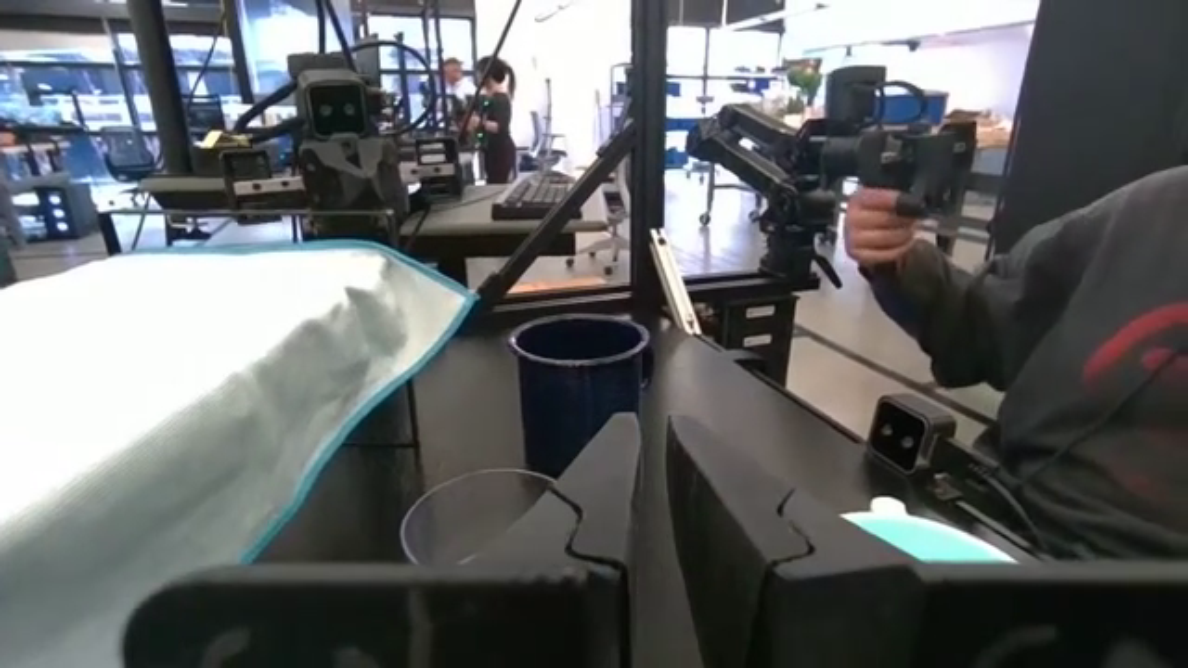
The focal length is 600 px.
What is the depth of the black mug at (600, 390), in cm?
42.1
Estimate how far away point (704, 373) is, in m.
0.603
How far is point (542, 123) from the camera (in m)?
3.882
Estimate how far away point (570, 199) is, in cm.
77.7
